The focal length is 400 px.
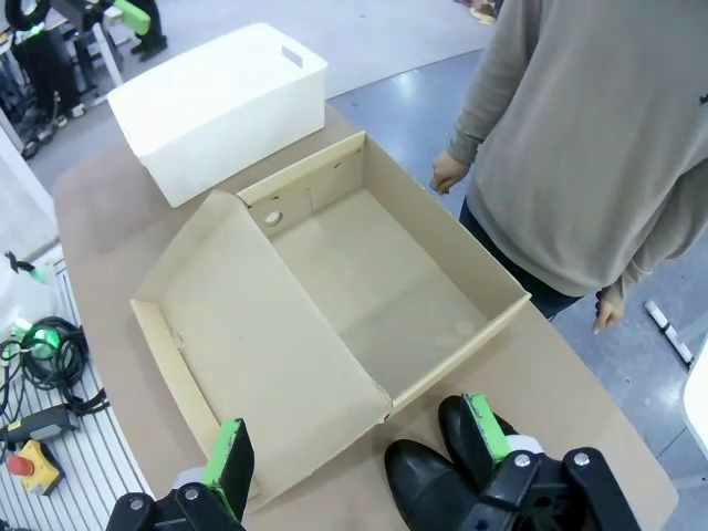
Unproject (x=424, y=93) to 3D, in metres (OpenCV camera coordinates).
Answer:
(0.443, -1.139, 2.338)

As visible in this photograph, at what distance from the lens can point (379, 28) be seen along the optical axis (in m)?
2.759

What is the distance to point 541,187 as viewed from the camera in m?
0.563

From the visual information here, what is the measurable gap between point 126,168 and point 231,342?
1.583 ft

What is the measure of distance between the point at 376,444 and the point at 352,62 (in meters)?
2.613

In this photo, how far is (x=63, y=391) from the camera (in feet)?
1.984

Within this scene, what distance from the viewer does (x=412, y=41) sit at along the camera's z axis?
104.90 inches

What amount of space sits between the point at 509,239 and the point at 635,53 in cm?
41.2

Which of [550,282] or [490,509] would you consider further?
[550,282]

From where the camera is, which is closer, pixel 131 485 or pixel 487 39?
pixel 131 485

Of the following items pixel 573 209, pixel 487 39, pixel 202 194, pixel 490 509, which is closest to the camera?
pixel 490 509

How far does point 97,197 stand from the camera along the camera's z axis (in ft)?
2.192

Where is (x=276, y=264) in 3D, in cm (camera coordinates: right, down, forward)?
(-9.1, -1.1, 46.4)

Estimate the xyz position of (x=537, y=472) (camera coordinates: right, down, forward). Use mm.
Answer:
(48, 52, 90)

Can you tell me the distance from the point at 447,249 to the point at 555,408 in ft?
0.898

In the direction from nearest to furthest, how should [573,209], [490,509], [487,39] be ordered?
[490,509] < [573,209] < [487,39]

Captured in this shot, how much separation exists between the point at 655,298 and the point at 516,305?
1666mm

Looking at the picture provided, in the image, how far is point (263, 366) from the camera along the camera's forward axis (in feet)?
1.484

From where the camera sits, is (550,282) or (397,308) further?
(550,282)

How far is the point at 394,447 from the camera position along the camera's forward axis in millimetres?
446

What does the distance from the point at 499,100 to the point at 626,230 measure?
0.299 metres

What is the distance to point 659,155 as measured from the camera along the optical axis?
0.390m

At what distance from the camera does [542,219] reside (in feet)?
1.964
